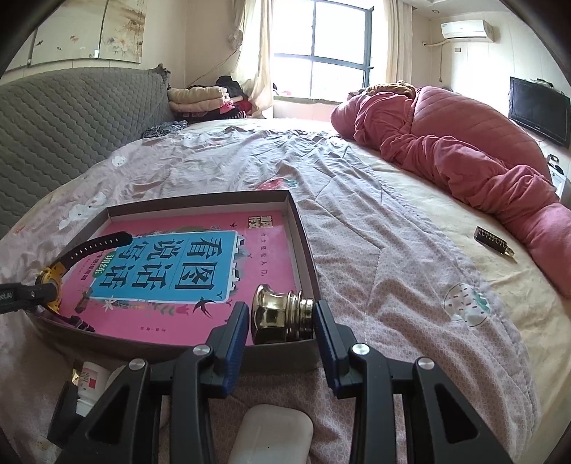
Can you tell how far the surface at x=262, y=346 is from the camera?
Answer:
approximately 10.7 centimetres
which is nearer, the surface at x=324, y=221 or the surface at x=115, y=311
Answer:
the surface at x=115, y=311
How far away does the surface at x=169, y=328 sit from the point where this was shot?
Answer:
approximately 14.4 centimetres
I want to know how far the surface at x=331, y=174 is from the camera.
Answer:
approximately 47.4 centimetres
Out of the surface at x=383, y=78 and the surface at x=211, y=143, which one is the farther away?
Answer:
the surface at x=383, y=78
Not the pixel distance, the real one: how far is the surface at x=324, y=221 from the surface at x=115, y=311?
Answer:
approximately 27.2 centimetres
